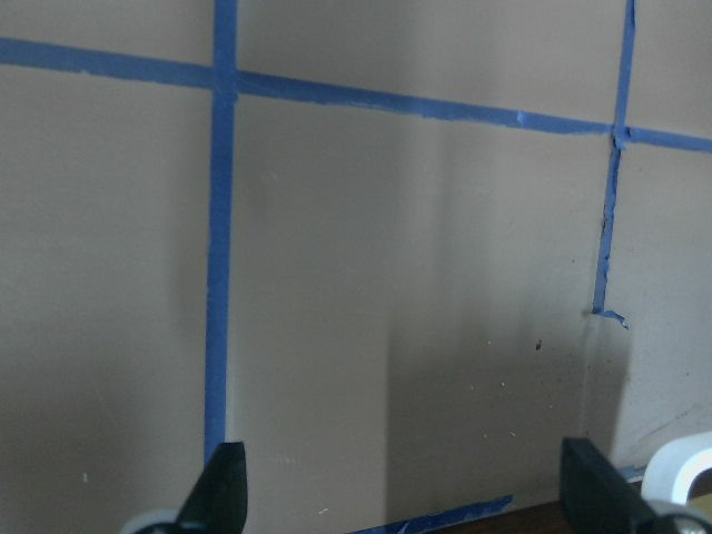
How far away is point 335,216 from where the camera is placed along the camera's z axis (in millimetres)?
256

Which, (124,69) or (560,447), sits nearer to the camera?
(124,69)

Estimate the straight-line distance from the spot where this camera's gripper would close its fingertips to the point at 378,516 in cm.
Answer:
15.1

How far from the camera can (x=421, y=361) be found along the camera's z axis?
0.29 m

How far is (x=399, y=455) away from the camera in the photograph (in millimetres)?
288

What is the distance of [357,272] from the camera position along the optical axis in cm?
26.5

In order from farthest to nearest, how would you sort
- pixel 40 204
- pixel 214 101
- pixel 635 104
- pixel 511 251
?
pixel 635 104, pixel 511 251, pixel 214 101, pixel 40 204

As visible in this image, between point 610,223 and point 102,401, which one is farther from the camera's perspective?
point 610,223

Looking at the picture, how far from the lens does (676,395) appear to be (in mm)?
380

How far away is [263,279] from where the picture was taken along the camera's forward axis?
0.806 feet

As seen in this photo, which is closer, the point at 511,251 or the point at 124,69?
the point at 124,69

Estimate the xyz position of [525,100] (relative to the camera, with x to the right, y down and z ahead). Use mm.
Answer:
(94, -94, 293)

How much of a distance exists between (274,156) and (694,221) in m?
0.30

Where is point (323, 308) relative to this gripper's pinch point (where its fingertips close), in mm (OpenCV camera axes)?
(-31, -37, 99)

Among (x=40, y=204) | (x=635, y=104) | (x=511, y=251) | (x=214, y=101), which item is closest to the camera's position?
(x=40, y=204)

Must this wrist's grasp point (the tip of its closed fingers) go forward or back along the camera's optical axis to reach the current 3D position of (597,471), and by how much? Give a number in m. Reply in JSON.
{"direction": "back", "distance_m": 0.037}

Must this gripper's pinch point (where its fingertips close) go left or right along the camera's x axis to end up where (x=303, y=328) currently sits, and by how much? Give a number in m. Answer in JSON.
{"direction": "left", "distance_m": 0.041}

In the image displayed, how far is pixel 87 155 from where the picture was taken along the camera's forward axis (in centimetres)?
21.0

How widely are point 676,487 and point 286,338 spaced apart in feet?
0.56

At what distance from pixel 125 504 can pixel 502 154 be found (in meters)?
0.26

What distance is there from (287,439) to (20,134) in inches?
7.07

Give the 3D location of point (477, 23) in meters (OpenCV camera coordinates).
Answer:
(0.063, -0.130, 0.275)

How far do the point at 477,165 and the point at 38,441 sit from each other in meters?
0.25

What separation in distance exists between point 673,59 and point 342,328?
0.28 m

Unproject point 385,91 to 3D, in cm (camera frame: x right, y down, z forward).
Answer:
(1.2, -8.8, 25.9)

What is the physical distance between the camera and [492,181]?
0.955 ft

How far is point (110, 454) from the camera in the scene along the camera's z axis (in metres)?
0.23
